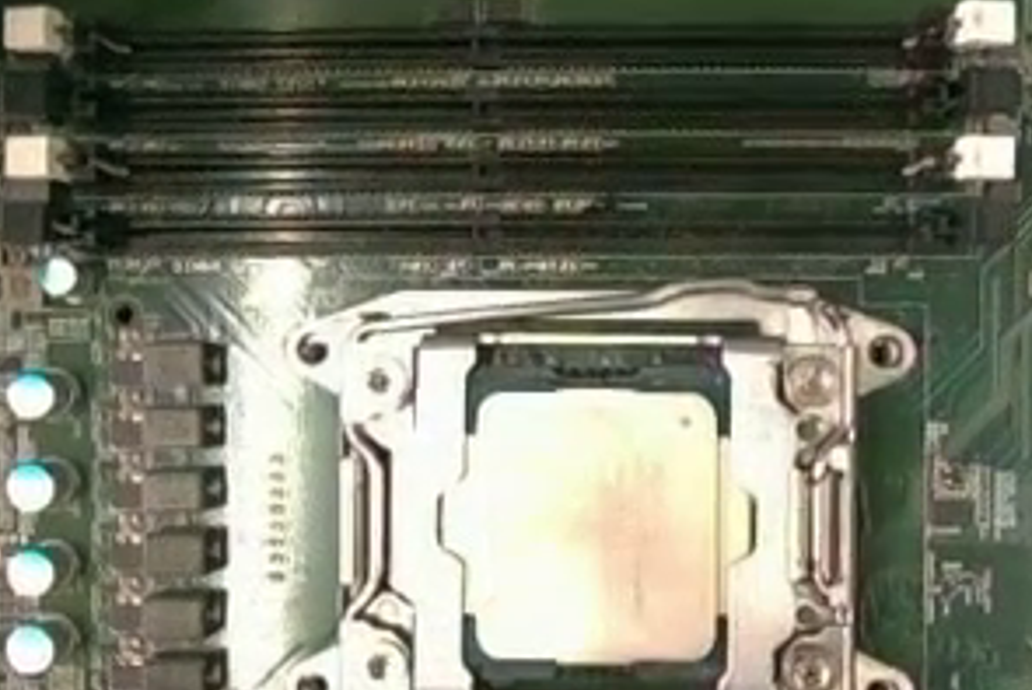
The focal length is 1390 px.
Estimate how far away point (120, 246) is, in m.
0.230
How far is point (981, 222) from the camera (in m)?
0.210
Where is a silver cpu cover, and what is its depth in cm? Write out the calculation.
Position in the image: (599, 478)
Edges: (346, 517), (853, 522)
Span in pixels = sqrt((853 - 346)^2 + (522 - 517)^2) = 507 px
True span: about 8.2 cm
Distance from the camera = focal length * true span / span in pixels = 1390 * 8.2 / 507 = 22.5 cm
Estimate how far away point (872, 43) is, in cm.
22.4
